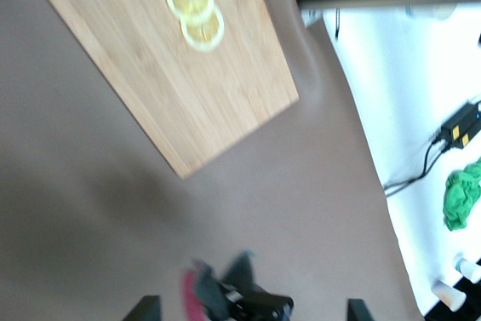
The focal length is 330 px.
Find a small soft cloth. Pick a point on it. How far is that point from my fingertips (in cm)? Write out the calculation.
Where the fingertips would meet: pixel (254, 318), depth ≈ 16.4 cm
Small soft cloth: pixel (462, 193), depth ≈ 99.5 cm
Forward = object depth - fingertip depth = 99.5 - 16.4 = 83.1 cm
Right of the fingertips ≈ 58.0 cm
Down from the fingertips ≈ -6.2 cm
Total distance = sqrt(forward^2 + right^2 + down^2) = sqrt(83.1^2 + 58.0^2 + (-6.2)^2) = 101.5 cm
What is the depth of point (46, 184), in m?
0.426
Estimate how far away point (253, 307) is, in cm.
32.1
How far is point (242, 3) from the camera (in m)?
0.451
